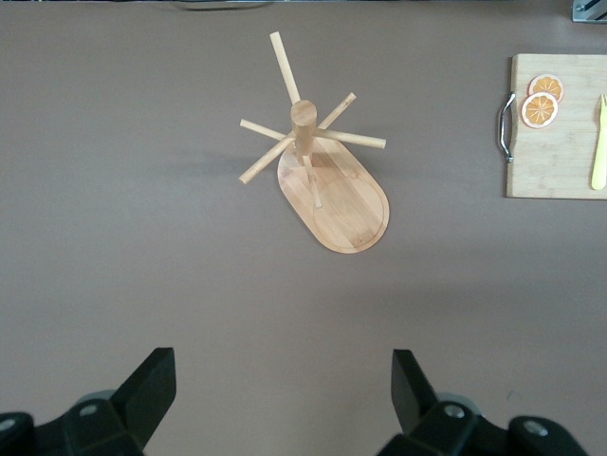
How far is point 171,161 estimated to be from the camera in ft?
2.04

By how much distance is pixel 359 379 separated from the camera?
2.113ft

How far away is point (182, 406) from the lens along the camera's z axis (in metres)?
0.64

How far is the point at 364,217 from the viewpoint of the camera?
62.1 cm

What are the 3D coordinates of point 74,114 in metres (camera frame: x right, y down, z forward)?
(-0.393, -0.199, 0.617)

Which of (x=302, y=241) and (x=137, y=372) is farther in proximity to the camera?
(x=302, y=241)

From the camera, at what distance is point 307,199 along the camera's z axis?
0.62m

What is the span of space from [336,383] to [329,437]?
100mm

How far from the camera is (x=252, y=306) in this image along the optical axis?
636 millimetres

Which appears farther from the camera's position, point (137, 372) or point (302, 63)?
point (302, 63)

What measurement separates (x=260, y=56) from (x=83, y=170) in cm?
35.7

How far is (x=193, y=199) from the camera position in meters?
0.63

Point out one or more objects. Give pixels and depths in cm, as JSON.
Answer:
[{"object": "table", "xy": [283, 381], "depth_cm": 64.3}]

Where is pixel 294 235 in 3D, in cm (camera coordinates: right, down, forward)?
(-2.0, 0.5, 63.1)

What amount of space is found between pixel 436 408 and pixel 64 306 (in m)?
0.70

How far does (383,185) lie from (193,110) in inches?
13.69

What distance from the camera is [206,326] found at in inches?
25.04
